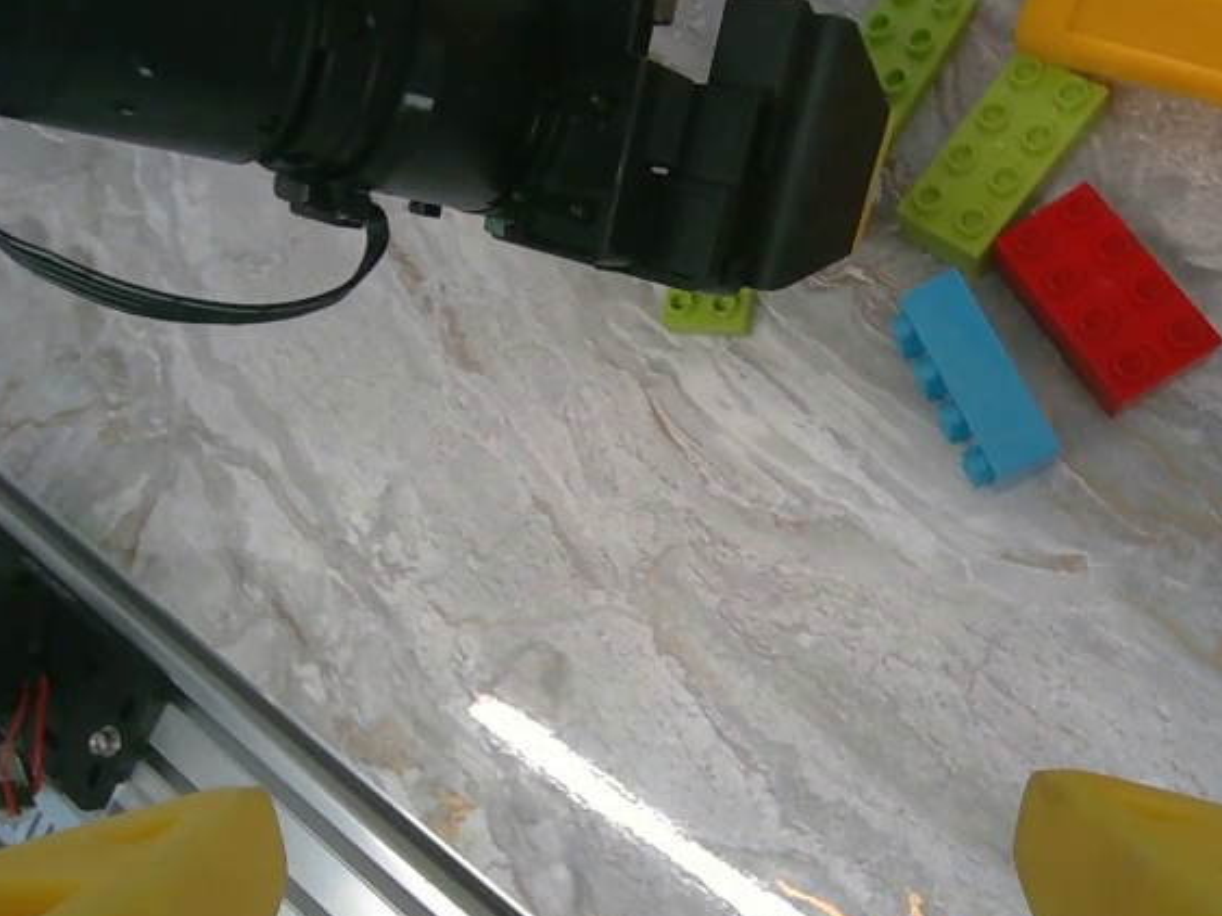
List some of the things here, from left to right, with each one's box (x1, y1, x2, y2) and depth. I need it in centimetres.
blue toy brick: [894, 269, 1059, 486], 25.1 cm
green toy brick: [899, 54, 1107, 273], 26.4 cm
red toy brick: [996, 182, 1222, 415], 24.6 cm

